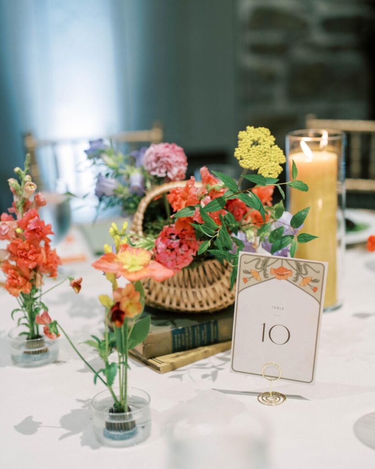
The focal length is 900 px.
**Question:** Camera distance of pixel column 150, row 157? I need it in feet. Number only.
**Answer:** 5.1

**Question:** Compute the depth of the gold card holder in camera coordinates. I need it in feet. Number only.
**Answer:** 4.2

**Question:** Is the table number card farther from the camera than the wicker basket? Return a boolean.
**Answer:** False

**Question:** Compare the depth of pixel column 243, row 353 and pixel column 53, row 306. Which is farther?
**Answer:** pixel column 53, row 306

**Question:** Checking: how far is the blue hardcover book near column 184, row 331 from my camera right now? I need it in feet. Number only.
**Answer:** 4.6

**Question:** camera to the clear glass cylinder near column 321, row 200 distance pls
I need it in feet. Number only.
**Answer:** 5.1

**Question:** What's the camera's distance to pixel column 333, row 148? I need it in feet. Number only.
**Answer:** 5.1

